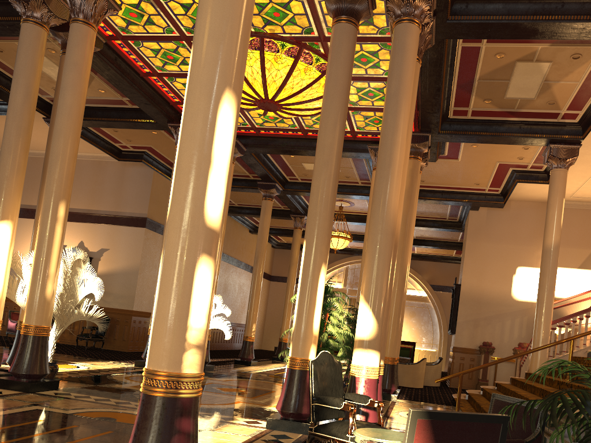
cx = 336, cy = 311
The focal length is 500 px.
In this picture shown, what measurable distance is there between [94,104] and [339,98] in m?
8.61

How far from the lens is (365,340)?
20.4 ft

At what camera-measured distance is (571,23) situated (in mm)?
6941

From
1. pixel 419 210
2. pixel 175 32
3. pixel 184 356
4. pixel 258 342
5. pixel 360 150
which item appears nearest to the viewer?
pixel 184 356

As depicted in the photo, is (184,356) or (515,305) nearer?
(184,356)

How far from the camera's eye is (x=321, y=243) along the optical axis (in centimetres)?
643

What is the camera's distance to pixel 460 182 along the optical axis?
49.1 feet

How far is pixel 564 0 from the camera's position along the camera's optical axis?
6844 millimetres

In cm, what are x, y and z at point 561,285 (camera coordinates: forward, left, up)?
(1584, -713, 79)

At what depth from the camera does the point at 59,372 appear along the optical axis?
9312 mm

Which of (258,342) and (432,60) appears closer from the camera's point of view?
(432,60)

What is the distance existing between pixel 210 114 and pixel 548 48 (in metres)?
7.12

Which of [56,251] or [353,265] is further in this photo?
[353,265]

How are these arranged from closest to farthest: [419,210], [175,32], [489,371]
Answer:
[175,32] → [489,371] → [419,210]

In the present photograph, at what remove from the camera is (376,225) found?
6.31m

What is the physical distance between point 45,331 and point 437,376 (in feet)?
37.8

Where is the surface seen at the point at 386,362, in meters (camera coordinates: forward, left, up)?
(10.91, -1.13, -1.12)

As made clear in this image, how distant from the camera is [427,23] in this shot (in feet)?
23.3

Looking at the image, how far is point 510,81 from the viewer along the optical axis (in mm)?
9116

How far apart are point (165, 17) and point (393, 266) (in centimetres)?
576

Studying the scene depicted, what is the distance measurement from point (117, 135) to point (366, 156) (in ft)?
23.8

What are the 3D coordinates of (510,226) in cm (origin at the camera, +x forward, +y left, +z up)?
(1646, -572, 275)

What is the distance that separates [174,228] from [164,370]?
853 millimetres
